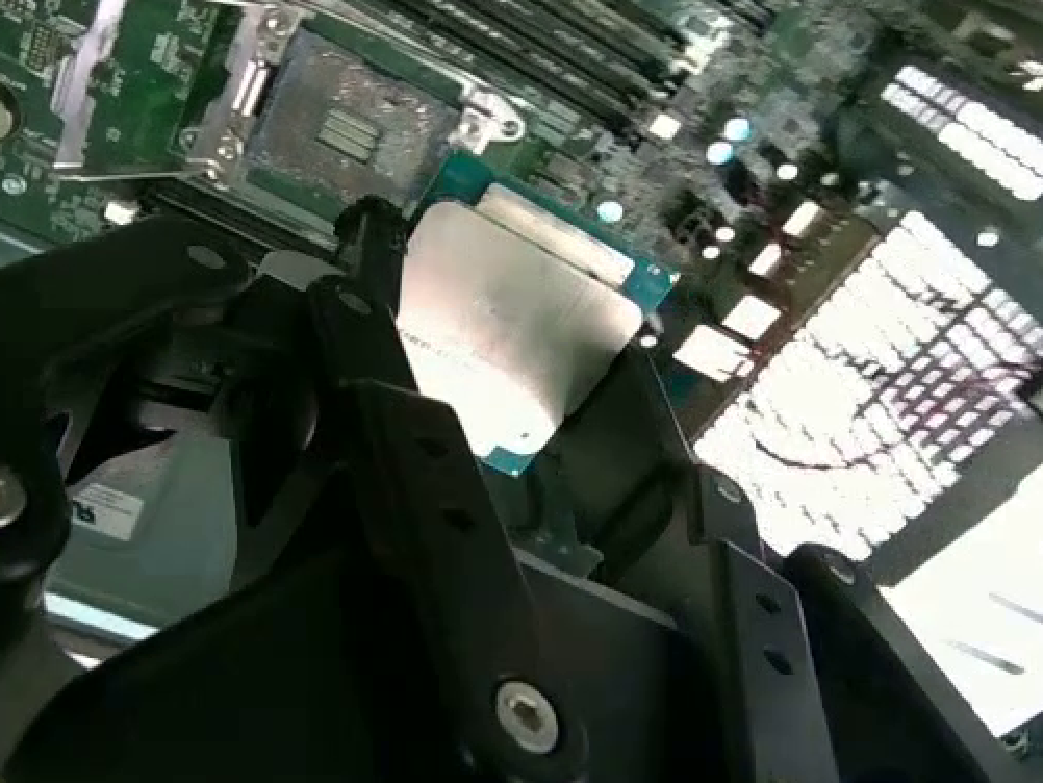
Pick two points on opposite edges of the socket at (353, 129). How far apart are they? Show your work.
Physical size ~ 5.4 cm
Opposite edges: (316, 204), (383, 70)
Size in pixels = sqrt((383 - 316)**2 + (204 - 70)**2) = 150 px
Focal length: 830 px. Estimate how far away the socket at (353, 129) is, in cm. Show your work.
Distance from the camera = focal length * physical size / size in pixels = 830 * 5.4 / 150 = 29.9 cm
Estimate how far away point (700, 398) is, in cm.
32.1
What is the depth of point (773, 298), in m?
0.29
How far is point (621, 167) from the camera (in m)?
0.29
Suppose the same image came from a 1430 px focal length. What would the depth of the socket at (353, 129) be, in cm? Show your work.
Distance from the camera = focal length * physical size / size in pixels = 1430 * 5.4 / 150 = 51.5 cm
